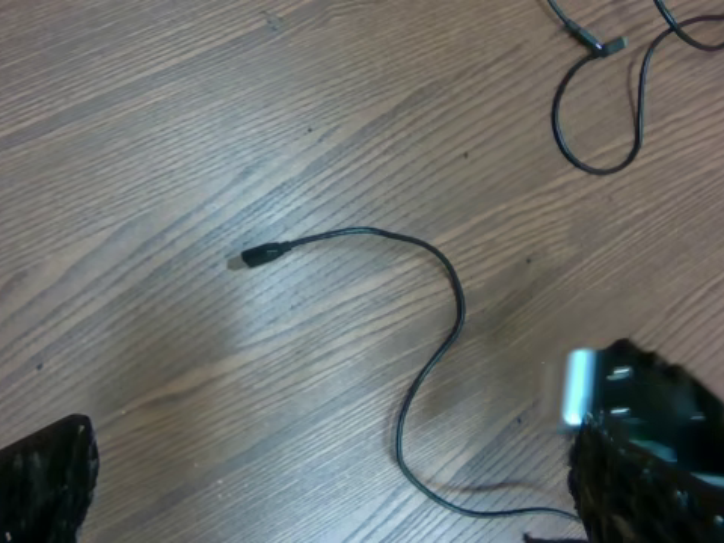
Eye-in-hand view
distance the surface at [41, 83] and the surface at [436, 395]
388 mm
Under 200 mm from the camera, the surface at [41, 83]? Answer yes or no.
no
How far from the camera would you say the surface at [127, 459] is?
349 mm
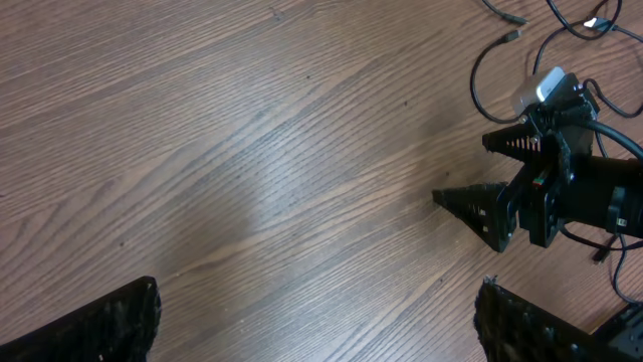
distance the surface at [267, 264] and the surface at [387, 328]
171 mm
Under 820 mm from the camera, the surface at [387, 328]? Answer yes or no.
yes
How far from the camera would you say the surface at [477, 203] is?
283 mm
